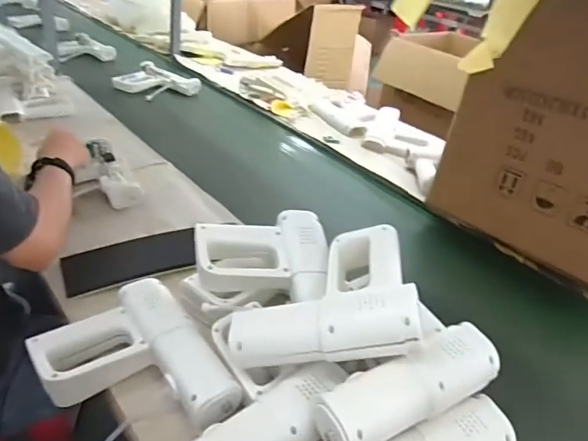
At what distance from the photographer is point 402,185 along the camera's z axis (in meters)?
1.107

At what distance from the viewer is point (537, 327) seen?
84.4 centimetres

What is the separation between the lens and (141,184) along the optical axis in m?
0.900

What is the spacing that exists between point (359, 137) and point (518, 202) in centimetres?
54.7

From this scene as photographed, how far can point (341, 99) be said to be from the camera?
1497mm

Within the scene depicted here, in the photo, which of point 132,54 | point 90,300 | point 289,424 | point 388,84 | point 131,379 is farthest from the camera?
point 388,84

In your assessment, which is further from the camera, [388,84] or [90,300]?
[388,84]

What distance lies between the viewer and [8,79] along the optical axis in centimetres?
123.3

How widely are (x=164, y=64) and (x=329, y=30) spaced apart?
90.1cm

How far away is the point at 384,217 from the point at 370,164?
231 millimetres

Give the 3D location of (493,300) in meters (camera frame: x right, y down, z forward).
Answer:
(0.363, 0.147, 0.893)

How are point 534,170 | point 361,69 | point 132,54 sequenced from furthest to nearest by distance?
point 361,69
point 132,54
point 534,170

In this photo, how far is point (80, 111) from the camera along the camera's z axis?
1229mm

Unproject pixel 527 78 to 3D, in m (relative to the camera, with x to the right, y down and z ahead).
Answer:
(0.378, -0.232, 0.793)

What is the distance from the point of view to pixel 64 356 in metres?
0.540

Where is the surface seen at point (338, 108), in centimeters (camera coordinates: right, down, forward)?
(13.3, -34.1, 144.2)

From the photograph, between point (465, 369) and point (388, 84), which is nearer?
point (465, 369)

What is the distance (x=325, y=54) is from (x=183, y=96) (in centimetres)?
107.2

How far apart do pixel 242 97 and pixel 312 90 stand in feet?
0.769

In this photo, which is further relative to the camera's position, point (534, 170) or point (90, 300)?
point (534, 170)

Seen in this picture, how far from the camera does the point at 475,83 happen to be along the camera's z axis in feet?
2.802

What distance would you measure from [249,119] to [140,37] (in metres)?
0.908

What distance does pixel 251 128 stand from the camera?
1354mm
